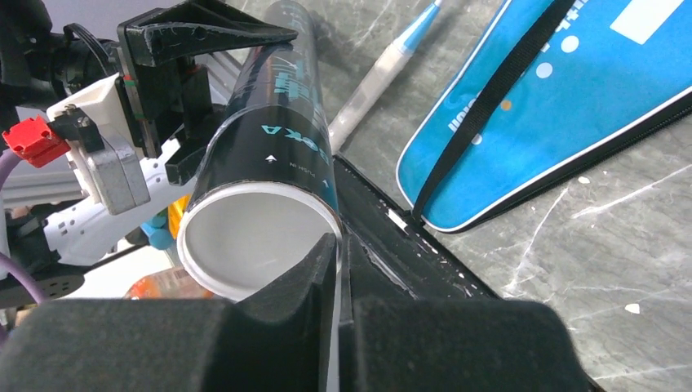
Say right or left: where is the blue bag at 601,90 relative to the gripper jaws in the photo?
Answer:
Right.
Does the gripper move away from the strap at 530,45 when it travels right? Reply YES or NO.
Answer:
NO.
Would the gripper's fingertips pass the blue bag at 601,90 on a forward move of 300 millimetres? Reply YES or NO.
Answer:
YES.
